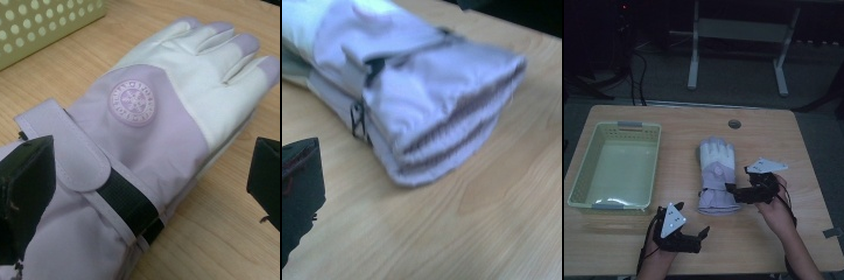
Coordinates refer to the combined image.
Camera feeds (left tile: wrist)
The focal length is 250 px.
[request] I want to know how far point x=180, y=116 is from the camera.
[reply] 16.6 cm
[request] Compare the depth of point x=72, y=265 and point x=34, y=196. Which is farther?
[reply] point x=72, y=265
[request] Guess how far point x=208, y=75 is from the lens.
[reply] 18.0 cm
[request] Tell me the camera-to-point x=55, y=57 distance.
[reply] 29.3 cm
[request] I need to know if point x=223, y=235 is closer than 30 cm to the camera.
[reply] yep
